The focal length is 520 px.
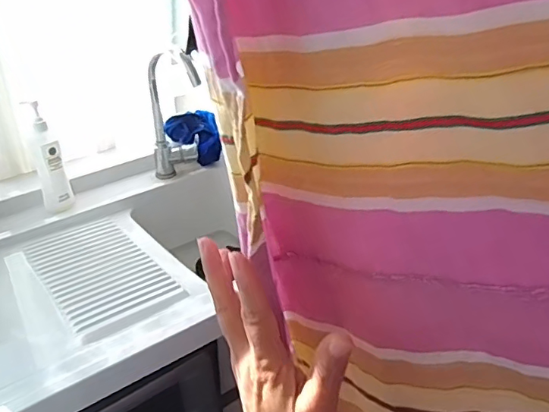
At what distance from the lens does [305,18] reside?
309 mm

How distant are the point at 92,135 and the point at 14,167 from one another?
0.596 ft

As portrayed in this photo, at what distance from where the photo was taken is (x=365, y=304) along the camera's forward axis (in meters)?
0.41

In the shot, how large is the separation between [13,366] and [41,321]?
0.13 m

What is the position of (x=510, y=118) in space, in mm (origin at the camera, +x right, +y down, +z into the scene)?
(130, -48, 301)

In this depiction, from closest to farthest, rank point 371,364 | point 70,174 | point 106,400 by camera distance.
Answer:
point 371,364, point 106,400, point 70,174

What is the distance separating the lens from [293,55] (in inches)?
12.74

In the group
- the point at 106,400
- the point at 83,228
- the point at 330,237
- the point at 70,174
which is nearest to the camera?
the point at 330,237

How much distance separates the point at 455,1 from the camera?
0.917ft

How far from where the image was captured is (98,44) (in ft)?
3.65

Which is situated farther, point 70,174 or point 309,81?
point 70,174

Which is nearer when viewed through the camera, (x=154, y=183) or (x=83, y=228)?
(x=83, y=228)

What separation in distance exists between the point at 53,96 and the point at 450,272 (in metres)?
0.98

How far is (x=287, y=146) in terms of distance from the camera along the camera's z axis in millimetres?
374

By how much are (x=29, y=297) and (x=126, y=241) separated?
0.41m

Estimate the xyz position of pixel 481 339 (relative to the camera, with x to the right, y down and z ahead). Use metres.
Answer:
(0.147, 0.096, 0.384)

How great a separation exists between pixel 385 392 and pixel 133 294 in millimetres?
513

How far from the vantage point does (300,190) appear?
0.39 m

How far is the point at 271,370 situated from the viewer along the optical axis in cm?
33.4

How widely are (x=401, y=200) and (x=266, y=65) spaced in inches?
4.93

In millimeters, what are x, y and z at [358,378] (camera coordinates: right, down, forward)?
(71, 148, 451)

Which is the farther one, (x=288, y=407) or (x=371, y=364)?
(x=371, y=364)

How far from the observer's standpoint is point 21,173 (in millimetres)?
1102
